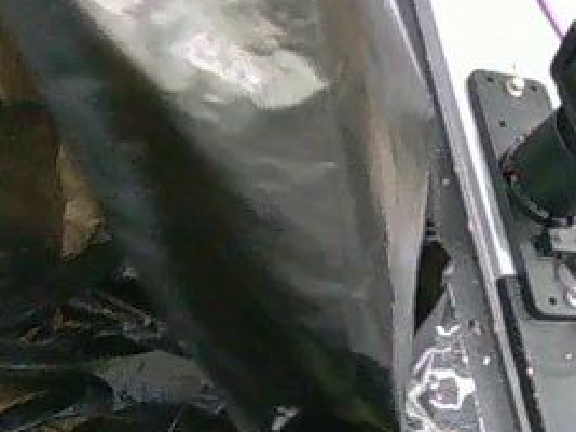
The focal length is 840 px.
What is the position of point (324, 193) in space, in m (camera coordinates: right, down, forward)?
(0.004, -0.002, 0.090)

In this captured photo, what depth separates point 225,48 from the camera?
8.6 cm

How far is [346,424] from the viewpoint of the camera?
0.103 m

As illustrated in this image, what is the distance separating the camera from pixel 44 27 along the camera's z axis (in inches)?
3.22

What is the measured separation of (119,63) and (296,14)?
0.061 ft

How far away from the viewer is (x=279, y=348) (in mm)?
98

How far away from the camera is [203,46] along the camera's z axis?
85 millimetres

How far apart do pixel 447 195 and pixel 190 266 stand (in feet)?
1.635

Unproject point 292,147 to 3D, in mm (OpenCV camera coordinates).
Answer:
(1, -7, 88)

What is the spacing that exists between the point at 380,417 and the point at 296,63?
0.044 metres

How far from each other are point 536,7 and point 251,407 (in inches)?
26.69

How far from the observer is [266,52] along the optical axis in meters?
0.088

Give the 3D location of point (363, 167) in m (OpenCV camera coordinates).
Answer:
(0.008, -0.005, 0.093)

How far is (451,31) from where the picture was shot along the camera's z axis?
2.145 ft

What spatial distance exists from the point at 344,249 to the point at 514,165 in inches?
19.81

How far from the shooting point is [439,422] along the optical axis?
467mm

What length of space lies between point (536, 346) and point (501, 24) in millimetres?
288

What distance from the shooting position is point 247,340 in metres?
0.098
